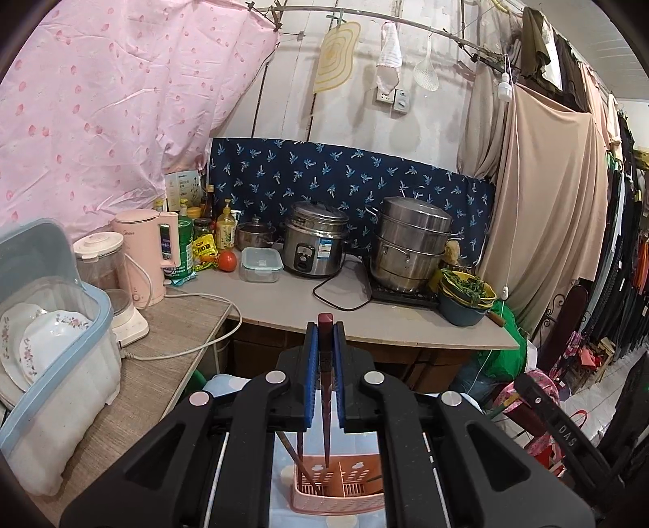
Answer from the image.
What distance separates pixel (534,243) from the camera, in m? Answer in a sentence.

The estimated depth of pixel (534,243) from the camera is 0.981 m.

quick check: pixel (166,302) or pixel (516,119) closer to cam? Answer in a sentence.

In this photo, of pixel (166,302) and pixel (516,119), the one closer to the camera is pixel (166,302).

Compared with pixel (213,388), is pixel (219,404) farther from the camera? Yes or no?

No.

Pixel (248,149) vs pixel (128,389): is the first one nearer the camera? Yes or no?

No.

